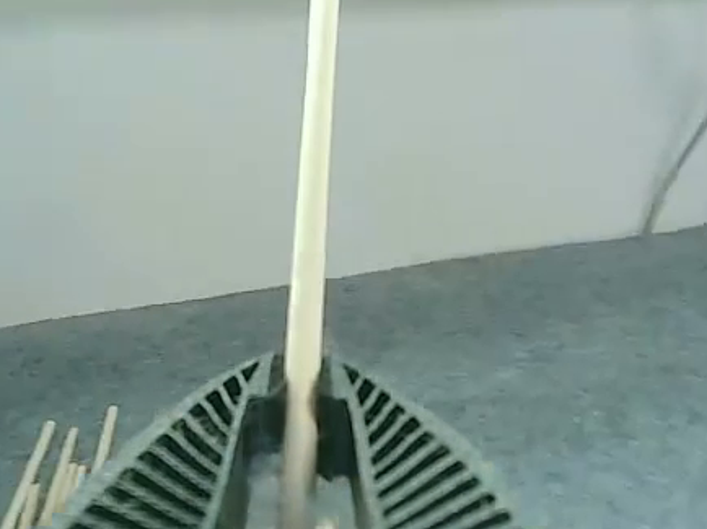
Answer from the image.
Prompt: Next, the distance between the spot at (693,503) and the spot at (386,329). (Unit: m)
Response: 0.214m

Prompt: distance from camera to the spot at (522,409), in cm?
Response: 44.5cm

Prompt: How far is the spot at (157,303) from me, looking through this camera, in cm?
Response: 54.5cm

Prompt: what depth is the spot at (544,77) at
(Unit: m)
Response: 0.553m

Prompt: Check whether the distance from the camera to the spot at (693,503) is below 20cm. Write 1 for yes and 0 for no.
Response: 0

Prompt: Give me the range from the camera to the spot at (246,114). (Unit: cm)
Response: 50.0cm

